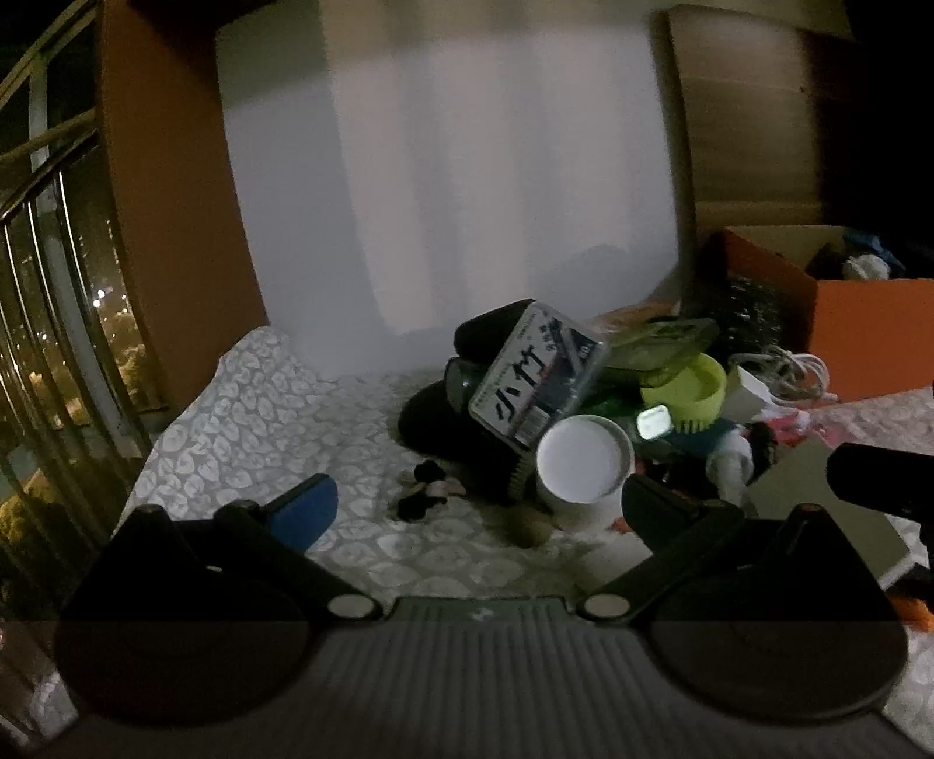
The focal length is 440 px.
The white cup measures 0.05 meters across.
